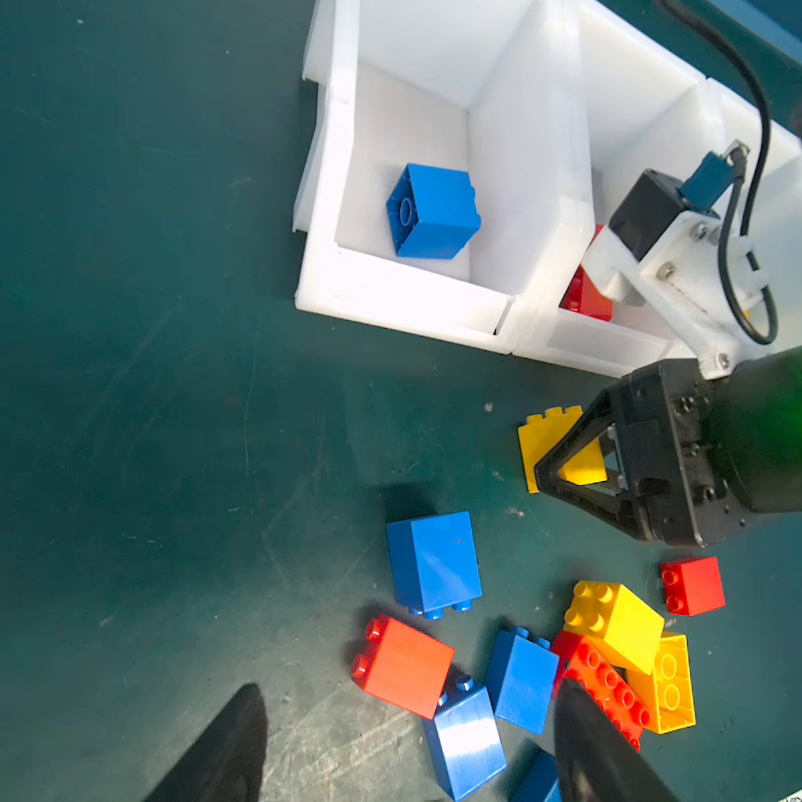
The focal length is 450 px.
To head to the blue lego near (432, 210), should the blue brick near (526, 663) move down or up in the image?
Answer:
up
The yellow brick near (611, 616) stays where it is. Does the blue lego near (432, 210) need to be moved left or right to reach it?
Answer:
right
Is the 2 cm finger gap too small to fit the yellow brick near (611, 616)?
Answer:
yes
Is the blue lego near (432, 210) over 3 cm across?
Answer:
yes
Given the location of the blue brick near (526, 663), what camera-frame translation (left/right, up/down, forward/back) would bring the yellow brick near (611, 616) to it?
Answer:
4.9 cm to the left, 1.9 cm down, 1.0 cm back
